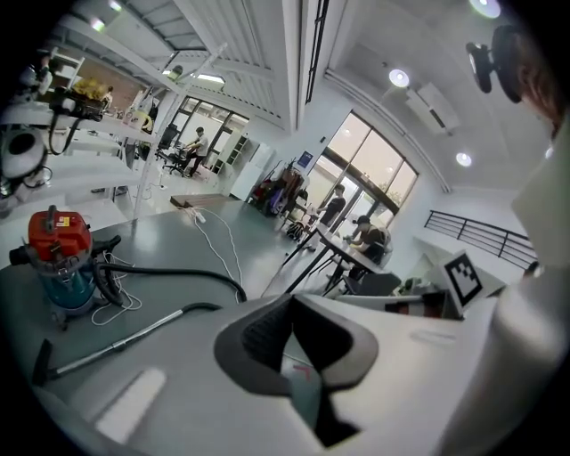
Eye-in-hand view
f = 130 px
Query: Which one is less deep in the scene, the surface at (240, 130) or the surface at (308, 250)?
Result: The surface at (308, 250)
Query: Which one is less deep in the scene, the surface at (366, 284) or the surface at (312, 131)?
Result: The surface at (366, 284)
Query: Which one is less deep in the scene, the surface at (175, 199) or the surface at (185, 122)?
Result: The surface at (175, 199)
Query: How much distance separates the camera from the surface at (192, 163)?
Result: Around 3.67 m
Query: Find the distance between the surface at (308, 250) and the surface at (175, 199).
Result: Around 2.96 m
Query: In the actual world, the surface at (240, 130) is how far from the surface at (185, 122)?
Result: Around 2.53 m
Query: Give an estimate of the distance between the surface at (312, 131) and the surface at (366, 284).
Result: Around 4.43 m
